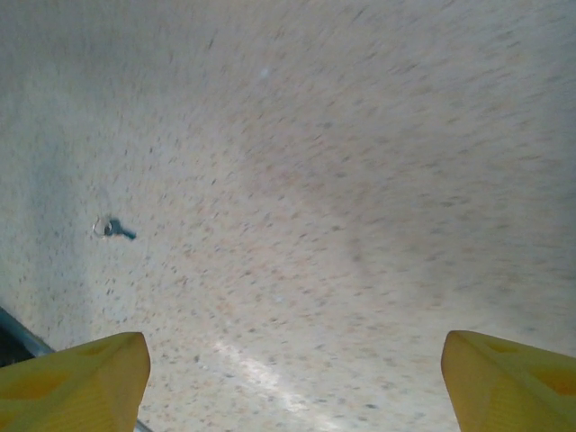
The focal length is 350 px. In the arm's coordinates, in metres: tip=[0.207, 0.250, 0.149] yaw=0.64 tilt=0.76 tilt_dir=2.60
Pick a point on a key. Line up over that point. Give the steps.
Key: pixel (112, 229)
Going straight down, the gripper lands at: (367, 322)
Error right in the image ≈ -0.211 m
Error up in the image ≈ 0.075 m
Image right, in the arm's axes = (cos(yaw), sin(yaw)) = (cos(0.64), sin(0.64)) = (0.802, 0.597)
Image up, in the arm's axes = (-sin(yaw), cos(yaw)) = (-0.597, 0.802)
Move = error right * image right + error up * image up = -0.211 * (0.802, 0.597) + 0.075 * (-0.597, 0.802) = (-0.214, -0.066) m
Goal = tip + move = (0.207, 0.250) + (-0.214, -0.066) = (-0.007, 0.184) m
Length of the move = sqrt((-0.214)^2 + (-0.066)^2) = 0.224 m
Lined up already (within 0.02 m)? 0.224 >= 0.02, so no
